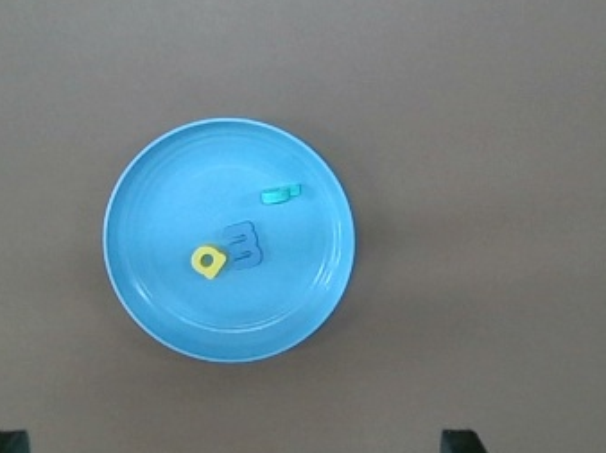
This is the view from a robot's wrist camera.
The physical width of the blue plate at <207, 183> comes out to 196 millimeters.
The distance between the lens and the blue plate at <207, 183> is 558 millimeters.
